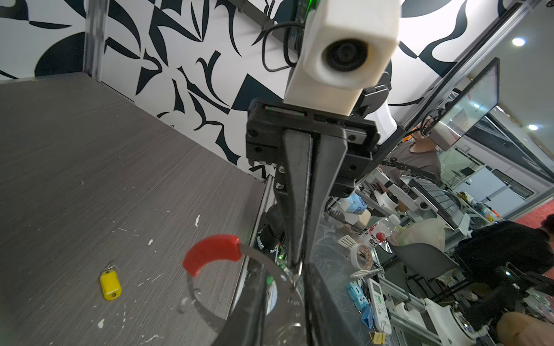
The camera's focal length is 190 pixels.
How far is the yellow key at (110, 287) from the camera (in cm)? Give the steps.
Physical size ≈ 5.1 cm
Edges: (105, 269), (114, 299)
Size in pixels = √((114 − 105)² + (299 − 269)²) = 31 px
Distance = focal length × physical size / size in pixels = 190 × 5.1 / 31 = 31.3 cm
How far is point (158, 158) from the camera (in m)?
0.575
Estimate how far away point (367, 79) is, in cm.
9.0
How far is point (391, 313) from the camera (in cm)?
64.2
